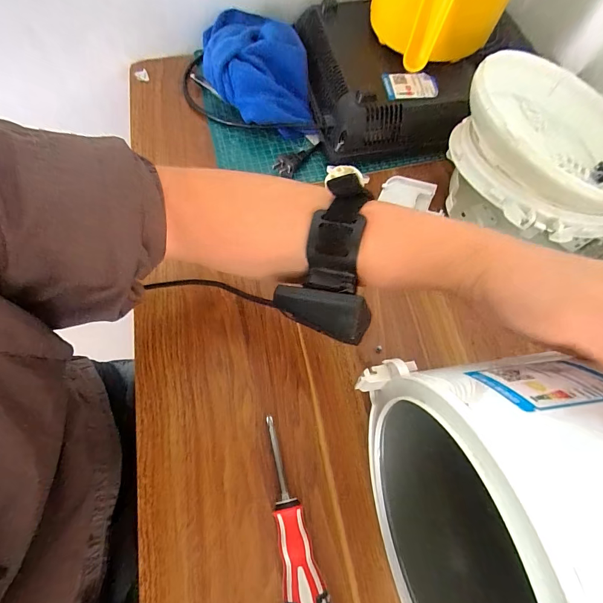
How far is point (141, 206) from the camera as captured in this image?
0.785 feet

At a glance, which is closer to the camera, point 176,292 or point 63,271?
point 63,271

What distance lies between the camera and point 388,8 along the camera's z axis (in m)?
0.49

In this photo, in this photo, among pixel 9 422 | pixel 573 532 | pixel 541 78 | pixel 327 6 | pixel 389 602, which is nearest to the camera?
pixel 573 532

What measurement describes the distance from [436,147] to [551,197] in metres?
0.17

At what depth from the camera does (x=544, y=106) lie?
1.502ft

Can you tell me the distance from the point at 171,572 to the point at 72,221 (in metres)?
0.29

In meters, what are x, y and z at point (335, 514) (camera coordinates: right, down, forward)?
(0.028, 0.190, 0.294)

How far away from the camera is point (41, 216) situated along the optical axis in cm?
19.7

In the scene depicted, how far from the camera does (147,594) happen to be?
25.9cm

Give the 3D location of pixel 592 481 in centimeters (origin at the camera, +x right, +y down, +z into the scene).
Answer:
(11.4, 7.2, 14.0)

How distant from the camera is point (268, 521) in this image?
0.952ft

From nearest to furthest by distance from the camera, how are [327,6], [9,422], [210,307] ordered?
[9,422] → [210,307] → [327,6]

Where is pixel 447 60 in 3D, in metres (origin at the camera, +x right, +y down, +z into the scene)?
(0.182, -0.304, 0.468)

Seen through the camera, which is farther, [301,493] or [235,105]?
[235,105]

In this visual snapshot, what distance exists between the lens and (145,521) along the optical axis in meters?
0.28

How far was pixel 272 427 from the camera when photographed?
0.32 m

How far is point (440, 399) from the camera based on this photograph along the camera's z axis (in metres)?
0.18

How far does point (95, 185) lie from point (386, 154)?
0.38 m

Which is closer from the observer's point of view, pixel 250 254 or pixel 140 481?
pixel 250 254

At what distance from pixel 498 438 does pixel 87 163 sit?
278 mm

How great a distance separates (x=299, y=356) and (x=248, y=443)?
100mm

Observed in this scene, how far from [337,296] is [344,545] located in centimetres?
21.9
